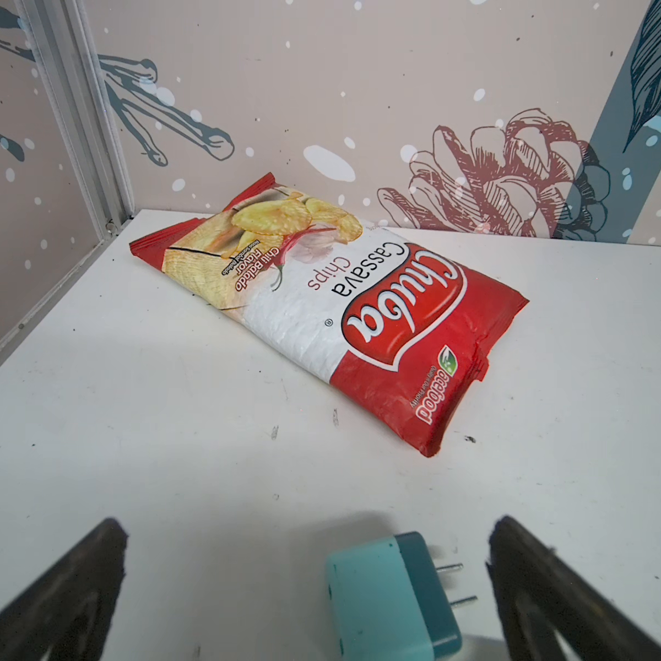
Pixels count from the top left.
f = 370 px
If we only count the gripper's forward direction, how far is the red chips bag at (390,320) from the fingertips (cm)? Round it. 16 cm
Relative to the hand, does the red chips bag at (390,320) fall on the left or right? right
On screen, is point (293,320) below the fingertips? no
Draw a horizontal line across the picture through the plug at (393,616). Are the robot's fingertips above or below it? above
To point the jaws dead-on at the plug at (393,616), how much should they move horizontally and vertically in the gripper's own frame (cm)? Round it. 4 cm to the right; 7 cm down
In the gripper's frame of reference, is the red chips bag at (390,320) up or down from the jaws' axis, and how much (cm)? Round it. 2 cm down
